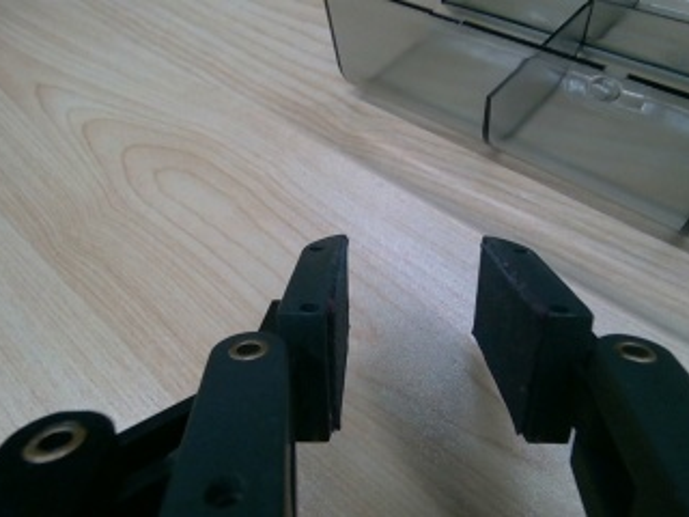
<question>Estimate depth: pixel (515, 266).</question>
<answer>8 centimetres</answer>
<question>Between pixel (33, 188) and pixel (321, 317), which is nearer the lens?</question>
<answer>pixel (321, 317)</answer>
<question>Could you check if pixel (558, 227) is closer to the camera than 9 centimetres?</question>
<answer>no</answer>
<question>Tell me the distance from the viewpoint to pixel (240, 164).</question>
<answer>16 centimetres</answer>
<question>need distance pixel (158, 117) to pixel (321, 317)</question>
<answer>15 centimetres</answer>
